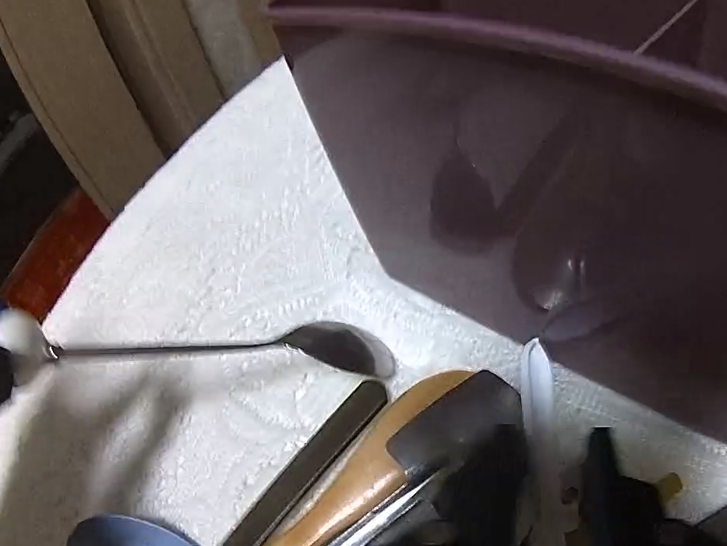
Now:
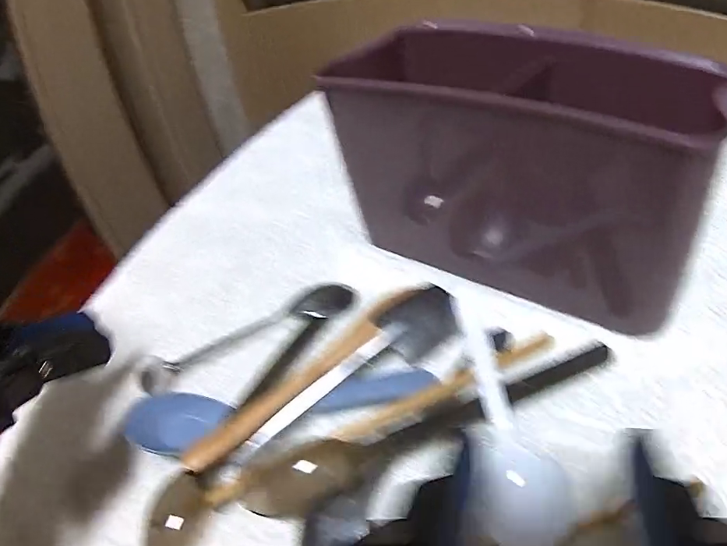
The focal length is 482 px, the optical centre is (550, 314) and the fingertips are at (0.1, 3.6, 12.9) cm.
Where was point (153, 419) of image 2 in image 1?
out of view
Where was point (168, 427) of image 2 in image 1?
out of view
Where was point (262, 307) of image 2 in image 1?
[227, 363]
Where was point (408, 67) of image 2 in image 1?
out of view
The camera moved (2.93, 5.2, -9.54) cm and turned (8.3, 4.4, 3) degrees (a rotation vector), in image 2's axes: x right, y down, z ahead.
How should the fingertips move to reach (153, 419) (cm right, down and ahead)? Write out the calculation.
Same point in image 1: out of view, so can't triangulate
Depth ~ 16.3 cm
Right of the camera ~ -18.6 cm
Down from the camera ~ 4.9 cm
From the fingertips = (right, down, depth) - fingertips = (-18.6, 4.9, 16.3) - (0.1, 3.6, 12.9) = (-18.7, 1.3, 3.4) cm
Would the fingertips close on that exact spot? no
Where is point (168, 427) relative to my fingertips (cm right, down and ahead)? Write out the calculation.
Same point in image 1: out of view, so can't triangulate
Depth ~ 16.5 cm
Right of the camera ~ -17.6 cm
Down from the camera ~ 5.2 cm
From the fingertips = (right, down, depth) - fingertips = (-17.6, 5.2, 16.5) - (0.1, 3.6, 12.9) = (-17.7, 1.6, 3.6) cm
Would the fingertips close on that exact spot? no
